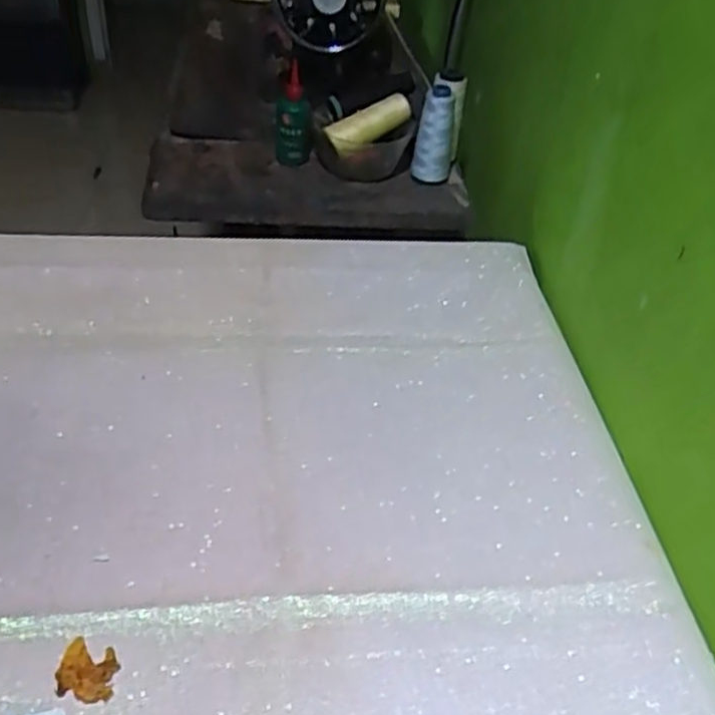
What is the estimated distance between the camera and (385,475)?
0.569 meters

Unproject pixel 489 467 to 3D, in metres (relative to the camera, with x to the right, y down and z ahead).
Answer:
(0.102, 0.085, 0.581)

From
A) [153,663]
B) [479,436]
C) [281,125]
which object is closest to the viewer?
[153,663]

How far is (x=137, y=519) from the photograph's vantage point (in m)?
0.529

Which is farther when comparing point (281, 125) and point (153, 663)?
point (281, 125)

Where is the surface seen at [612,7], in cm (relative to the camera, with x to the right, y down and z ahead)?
(21.2, -29.2, 63.3)

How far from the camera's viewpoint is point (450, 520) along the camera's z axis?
1.765 feet

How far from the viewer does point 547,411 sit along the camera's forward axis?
0.622 meters

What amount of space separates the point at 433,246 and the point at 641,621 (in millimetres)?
434

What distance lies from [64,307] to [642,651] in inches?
22.42

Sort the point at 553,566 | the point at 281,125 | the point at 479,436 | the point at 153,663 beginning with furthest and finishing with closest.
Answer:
the point at 281,125 → the point at 479,436 → the point at 553,566 → the point at 153,663

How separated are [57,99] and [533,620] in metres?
2.506

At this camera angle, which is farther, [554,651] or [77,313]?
[77,313]

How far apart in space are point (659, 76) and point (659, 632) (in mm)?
394

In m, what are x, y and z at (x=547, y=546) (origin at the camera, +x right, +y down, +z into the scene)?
(0.134, 0.133, 0.530)

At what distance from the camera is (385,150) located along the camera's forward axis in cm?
88.7

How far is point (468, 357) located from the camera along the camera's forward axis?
68.3cm

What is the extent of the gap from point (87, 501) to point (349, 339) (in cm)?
27.1

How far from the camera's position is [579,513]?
1.801 ft

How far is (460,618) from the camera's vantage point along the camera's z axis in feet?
1.605

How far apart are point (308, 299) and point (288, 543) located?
27.5cm

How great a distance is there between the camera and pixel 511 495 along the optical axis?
0.563m
